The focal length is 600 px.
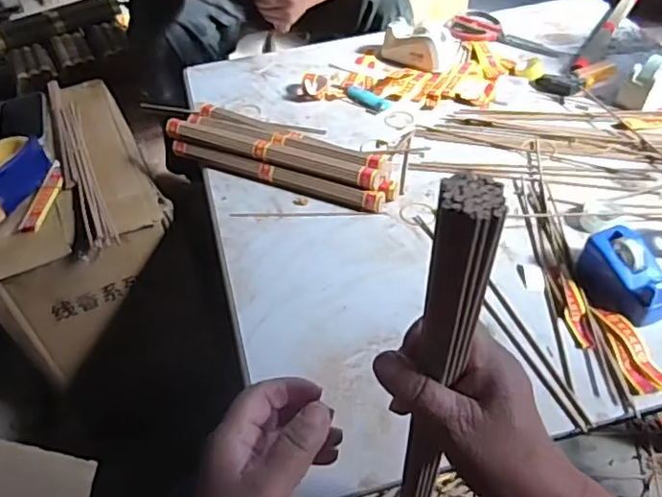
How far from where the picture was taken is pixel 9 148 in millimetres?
860

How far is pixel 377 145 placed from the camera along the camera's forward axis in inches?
33.28

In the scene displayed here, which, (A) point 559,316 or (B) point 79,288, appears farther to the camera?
(B) point 79,288

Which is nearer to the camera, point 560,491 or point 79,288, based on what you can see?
point 560,491

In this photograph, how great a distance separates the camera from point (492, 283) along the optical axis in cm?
66.0

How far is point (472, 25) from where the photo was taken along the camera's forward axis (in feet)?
3.467

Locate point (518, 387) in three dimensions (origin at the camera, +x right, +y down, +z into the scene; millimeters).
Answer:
(96, 71, 303)

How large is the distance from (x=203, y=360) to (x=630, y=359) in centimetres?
75.2

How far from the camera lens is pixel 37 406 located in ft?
3.577

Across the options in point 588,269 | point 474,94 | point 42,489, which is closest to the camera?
point 42,489

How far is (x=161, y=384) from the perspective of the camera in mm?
1074

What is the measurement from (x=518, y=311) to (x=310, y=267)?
0.783 ft

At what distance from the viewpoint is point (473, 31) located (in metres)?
1.059

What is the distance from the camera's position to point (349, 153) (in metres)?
0.790

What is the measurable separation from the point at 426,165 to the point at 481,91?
0.193 m

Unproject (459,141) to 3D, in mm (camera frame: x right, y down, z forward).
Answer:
(180, -150, 841)

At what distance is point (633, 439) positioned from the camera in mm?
973

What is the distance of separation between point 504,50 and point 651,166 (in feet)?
1.126

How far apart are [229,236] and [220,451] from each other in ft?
1.485

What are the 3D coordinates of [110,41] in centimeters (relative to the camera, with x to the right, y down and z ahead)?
(-52.7, -49.2, 142.8)

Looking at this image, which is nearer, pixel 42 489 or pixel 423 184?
pixel 42 489

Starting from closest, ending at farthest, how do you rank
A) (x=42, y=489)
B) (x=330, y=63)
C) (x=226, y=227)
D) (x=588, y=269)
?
(x=42, y=489) < (x=588, y=269) < (x=226, y=227) < (x=330, y=63)

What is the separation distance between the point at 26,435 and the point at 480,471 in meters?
0.973
